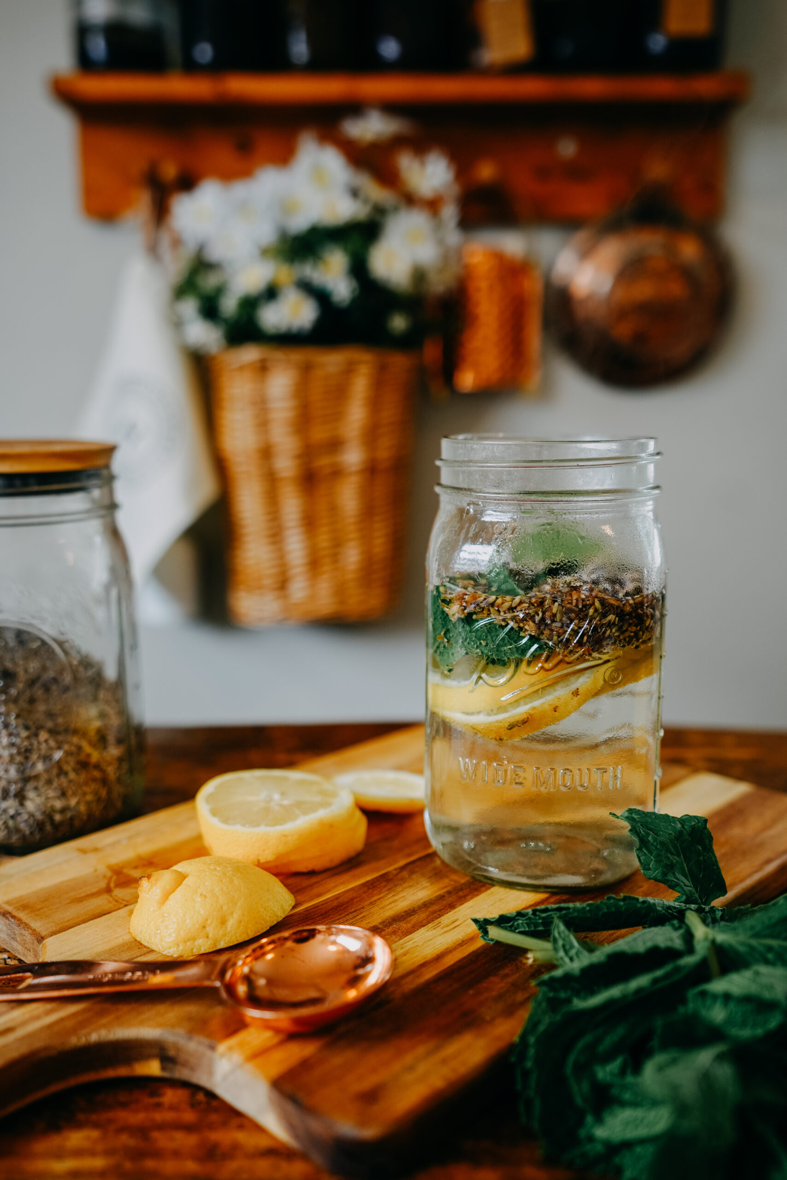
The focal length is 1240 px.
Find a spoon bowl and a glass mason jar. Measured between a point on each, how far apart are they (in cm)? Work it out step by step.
Spoon bowl: pixel (307, 976), depth ≈ 45.6 cm
Glass mason jar: pixel (543, 657), depth ≈ 49.4 cm
Gap across the image ≈ 14.8 cm
Depth gap = 49.4 - 45.6 = 3.8 cm
Distance = sqrt(gap across the image^2 + depth gap^2) = sqrt(14.8^2 + 3.8^2) = 15.3 cm
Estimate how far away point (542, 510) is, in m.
0.512
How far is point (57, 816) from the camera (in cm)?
56.3
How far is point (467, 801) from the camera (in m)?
0.529
